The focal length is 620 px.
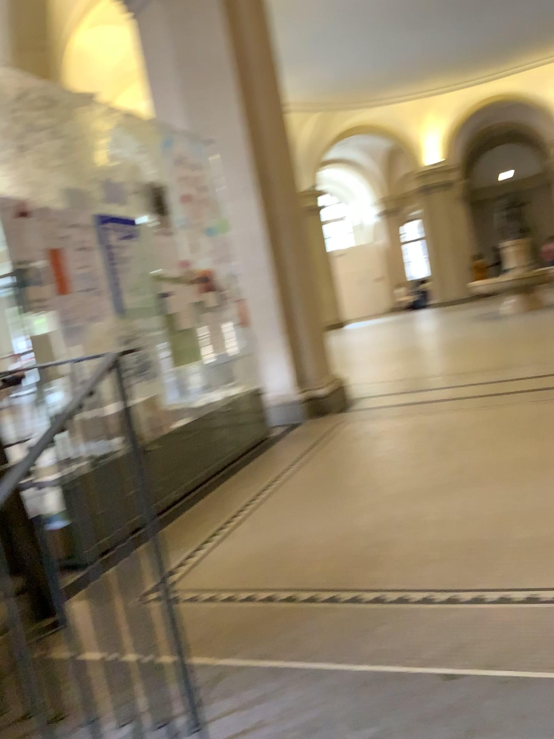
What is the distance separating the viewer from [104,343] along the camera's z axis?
3217mm

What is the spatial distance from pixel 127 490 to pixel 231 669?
161 centimetres

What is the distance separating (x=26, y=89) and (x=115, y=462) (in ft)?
6.25

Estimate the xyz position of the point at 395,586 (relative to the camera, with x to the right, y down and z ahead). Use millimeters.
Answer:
(408, 760, 2148)

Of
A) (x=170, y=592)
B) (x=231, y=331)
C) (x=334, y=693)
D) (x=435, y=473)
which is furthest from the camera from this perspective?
(x=231, y=331)

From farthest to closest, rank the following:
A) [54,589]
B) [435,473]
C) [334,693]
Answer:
[435,473], [54,589], [334,693]

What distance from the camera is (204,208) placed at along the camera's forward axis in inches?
186

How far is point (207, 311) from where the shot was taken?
457 centimetres

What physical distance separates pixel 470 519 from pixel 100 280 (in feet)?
7.34

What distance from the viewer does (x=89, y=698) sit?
5.97ft

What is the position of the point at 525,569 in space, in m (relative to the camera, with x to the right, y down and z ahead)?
(0.84, 0.68, 2.10)

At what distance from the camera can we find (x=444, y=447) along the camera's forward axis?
3.75 m

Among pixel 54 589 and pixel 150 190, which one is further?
pixel 150 190

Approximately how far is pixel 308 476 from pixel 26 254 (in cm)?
198

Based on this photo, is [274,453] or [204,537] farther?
[274,453]

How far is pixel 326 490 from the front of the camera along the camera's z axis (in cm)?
337

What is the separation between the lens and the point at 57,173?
10.3 ft

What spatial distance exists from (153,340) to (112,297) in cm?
44

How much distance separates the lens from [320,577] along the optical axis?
233 centimetres

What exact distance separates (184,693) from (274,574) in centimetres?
93

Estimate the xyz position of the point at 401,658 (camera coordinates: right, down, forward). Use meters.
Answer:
(0.34, 0.81, 1.73)

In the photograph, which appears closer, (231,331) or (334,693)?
(334,693)

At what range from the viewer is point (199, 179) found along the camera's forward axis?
4680mm
